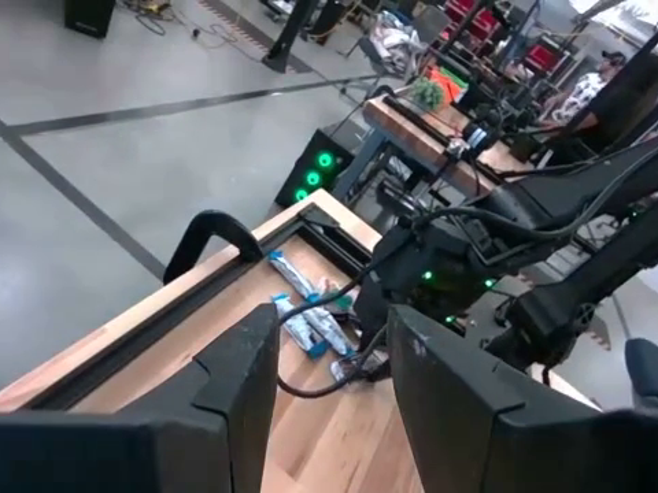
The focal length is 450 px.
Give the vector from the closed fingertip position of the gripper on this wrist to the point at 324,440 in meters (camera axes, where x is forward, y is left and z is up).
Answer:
(0.339, 0.008, -0.177)

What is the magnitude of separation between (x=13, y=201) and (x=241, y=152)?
1.423m

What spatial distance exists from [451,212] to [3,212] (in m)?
1.647

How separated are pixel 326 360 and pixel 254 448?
1.544 ft

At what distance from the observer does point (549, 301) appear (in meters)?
0.599

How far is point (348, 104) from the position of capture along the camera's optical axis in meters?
4.775

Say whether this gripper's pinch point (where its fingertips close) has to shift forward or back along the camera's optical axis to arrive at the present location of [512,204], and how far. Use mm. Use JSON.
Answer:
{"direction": "forward", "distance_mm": 327}

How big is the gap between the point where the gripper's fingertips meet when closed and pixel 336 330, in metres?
0.456

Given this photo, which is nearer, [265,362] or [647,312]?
[265,362]

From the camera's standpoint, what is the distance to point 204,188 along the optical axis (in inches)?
88.57

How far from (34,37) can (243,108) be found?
4.408 ft

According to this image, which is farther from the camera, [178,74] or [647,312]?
[647,312]

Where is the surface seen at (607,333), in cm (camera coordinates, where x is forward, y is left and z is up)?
(358.9, -216.8, -68.0)

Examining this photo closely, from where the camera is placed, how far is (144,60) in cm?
295.6

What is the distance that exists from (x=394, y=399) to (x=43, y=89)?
2396 millimetres

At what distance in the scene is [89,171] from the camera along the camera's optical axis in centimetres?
188.3

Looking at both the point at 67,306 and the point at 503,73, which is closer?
the point at 67,306

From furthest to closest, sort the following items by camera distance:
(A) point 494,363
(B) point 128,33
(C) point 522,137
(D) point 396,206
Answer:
(B) point 128,33
(D) point 396,206
(C) point 522,137
(A) point 494,363

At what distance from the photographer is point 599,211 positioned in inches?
16.96

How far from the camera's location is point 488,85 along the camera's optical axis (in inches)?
93.55

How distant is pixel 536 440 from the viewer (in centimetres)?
5.4

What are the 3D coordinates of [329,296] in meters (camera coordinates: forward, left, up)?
(0.574, 0.000, -0.064)

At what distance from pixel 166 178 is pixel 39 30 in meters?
1.379

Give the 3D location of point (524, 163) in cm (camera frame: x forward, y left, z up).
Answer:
(215.3, -91.4, 39.0)

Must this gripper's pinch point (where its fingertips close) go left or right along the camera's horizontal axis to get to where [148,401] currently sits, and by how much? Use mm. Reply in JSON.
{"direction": "left", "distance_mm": 27}

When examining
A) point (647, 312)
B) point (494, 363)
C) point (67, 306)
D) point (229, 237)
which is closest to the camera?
point (494, 363)

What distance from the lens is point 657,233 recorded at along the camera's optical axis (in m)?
0.514
